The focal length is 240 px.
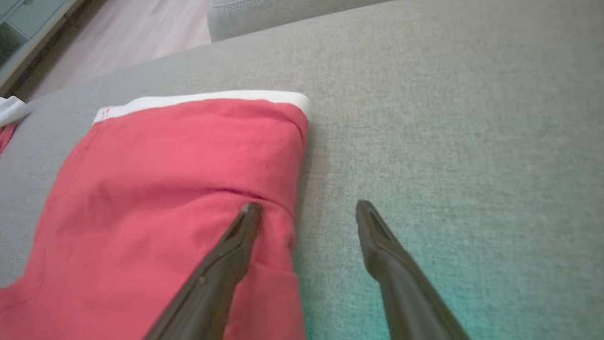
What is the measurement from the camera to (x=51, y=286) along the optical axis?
0.10 m

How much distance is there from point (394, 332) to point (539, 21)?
0.716 feet

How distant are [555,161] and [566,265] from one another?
0.05m

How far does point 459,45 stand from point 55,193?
26.7 centimetres

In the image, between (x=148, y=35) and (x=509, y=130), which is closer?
(x=509, y=130)

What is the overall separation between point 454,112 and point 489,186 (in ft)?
0.15

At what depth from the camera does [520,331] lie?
8.2 centimetres

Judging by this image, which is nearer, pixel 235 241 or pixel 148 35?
pixel 235 241

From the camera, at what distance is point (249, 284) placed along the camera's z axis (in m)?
0.09

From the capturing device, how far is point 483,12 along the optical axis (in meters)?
0.17

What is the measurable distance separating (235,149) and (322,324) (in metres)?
0.09

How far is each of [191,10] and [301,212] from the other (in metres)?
1.63

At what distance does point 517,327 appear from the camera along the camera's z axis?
0.273 ft

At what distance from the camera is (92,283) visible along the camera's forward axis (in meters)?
0.10

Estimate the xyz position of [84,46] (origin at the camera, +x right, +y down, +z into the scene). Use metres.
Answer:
(-1.538, -0.878, 1.701)

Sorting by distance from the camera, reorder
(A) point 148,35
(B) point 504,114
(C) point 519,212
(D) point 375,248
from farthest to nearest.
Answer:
1. (A) point 148,35
2. (B) point 504,114
3. (C) point 519,212
4. (D) point 375,248

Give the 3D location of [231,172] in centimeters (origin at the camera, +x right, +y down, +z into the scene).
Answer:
(-3.0, 0.1, 10.3)

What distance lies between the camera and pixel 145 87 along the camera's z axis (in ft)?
0.88

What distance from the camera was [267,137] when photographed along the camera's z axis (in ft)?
0.37

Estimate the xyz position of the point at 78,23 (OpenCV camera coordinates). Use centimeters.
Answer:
(-187.2, -123.3, 200.9)

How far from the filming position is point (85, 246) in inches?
4.25

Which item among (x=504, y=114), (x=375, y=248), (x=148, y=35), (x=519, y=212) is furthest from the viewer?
(x=148, y=35)

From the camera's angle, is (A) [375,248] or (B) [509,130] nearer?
(A) [375,248]
